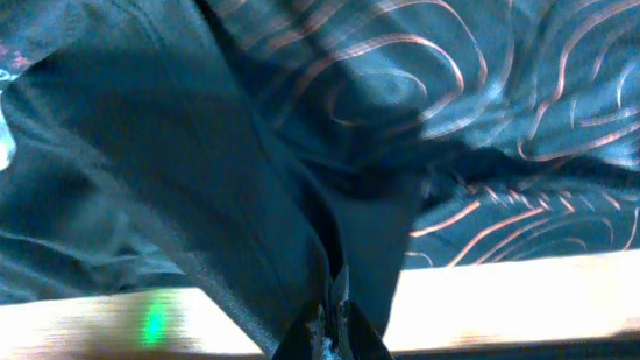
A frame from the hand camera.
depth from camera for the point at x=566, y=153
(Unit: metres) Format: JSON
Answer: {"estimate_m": 0.181}
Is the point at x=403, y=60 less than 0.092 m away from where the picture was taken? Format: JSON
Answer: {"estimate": false}
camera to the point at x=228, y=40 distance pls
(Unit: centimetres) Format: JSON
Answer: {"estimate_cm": 13.2}
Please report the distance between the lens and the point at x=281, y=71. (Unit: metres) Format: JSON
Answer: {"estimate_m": 0.142}
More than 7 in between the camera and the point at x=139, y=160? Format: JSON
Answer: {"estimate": false}
